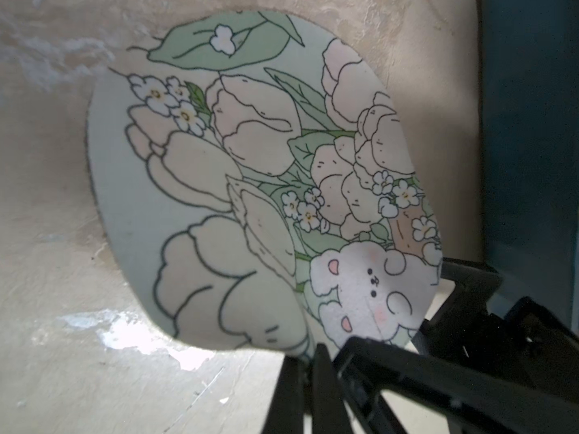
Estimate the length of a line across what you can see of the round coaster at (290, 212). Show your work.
True size ≈ 13.1 cm
Edges: (202, 19), (312, 350)
Apparent size = √((312 − 202)² + (350 − 19)²) = 349 px
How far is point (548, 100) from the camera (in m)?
0.151
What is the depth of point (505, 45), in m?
0.166
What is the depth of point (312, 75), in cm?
13.9
